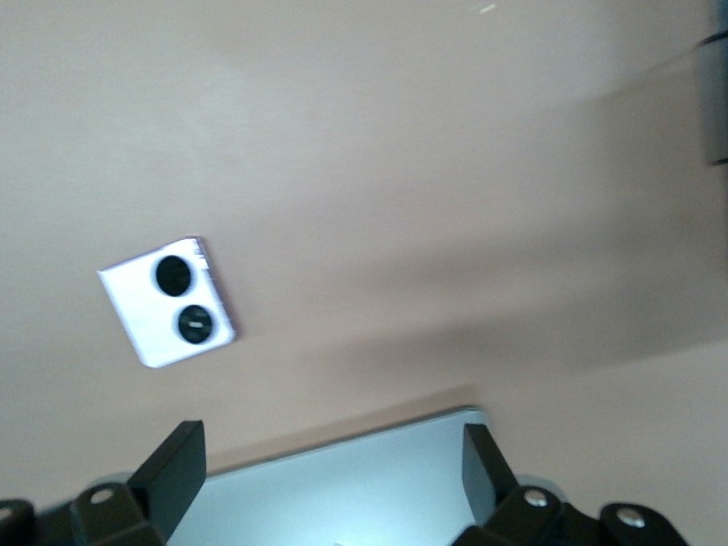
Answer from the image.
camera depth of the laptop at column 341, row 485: 37.2 cm.
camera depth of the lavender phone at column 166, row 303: 33.8 cm.
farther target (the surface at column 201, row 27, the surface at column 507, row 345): The surface at column 507, row 345.
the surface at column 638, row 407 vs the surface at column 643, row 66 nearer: The surface at column 643, row 66.
